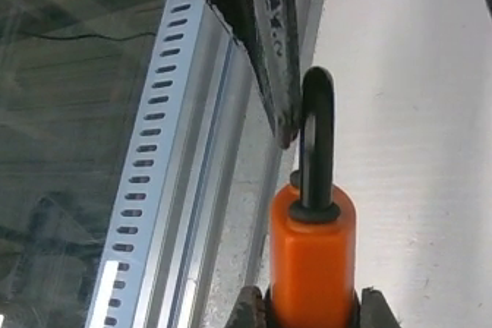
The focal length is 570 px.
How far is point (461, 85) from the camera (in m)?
0.27
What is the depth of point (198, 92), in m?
0.35
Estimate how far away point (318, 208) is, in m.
0.12
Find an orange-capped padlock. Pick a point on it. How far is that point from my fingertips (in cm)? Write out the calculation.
Where the fingertips would meet: pixel (318, 304), depth: about 14.9 cm
Orange-capped padlock: pixel (314, 221), depth: about 11.8 cm
Forward = object depth - fingertip depth = 11.8 - 14.9 = -3.1 cm
Right of the fingertips: about -0.1 cm
Down from the fingertips: about -2.1 cm
Total distance = sqrt(forward^2 + right^2 + down^2) = sqrt((-3.1)^2 + (-0.1)^2 + (-2.1)^2) = 3.7 cm
